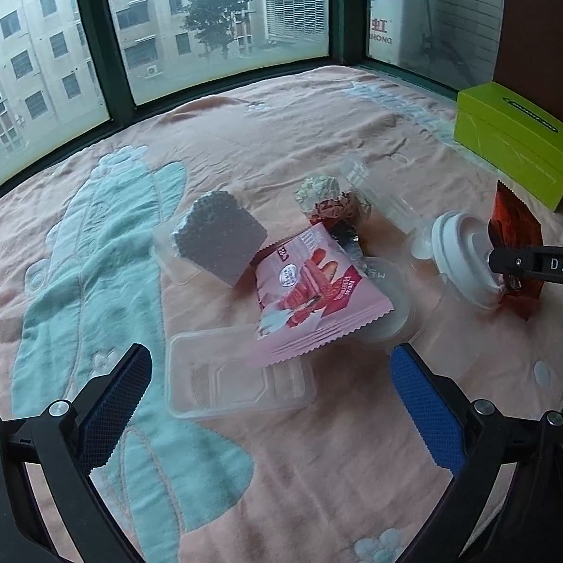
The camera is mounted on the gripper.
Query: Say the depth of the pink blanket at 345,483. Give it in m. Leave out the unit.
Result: 0.139
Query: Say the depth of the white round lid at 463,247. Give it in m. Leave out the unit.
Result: 0.191
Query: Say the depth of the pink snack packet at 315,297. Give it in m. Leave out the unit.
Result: 0.163
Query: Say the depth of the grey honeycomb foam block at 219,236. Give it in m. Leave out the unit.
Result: 0.225
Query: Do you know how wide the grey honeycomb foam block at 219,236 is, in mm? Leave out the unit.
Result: 62
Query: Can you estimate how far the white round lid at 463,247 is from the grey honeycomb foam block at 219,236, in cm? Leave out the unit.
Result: 18.9
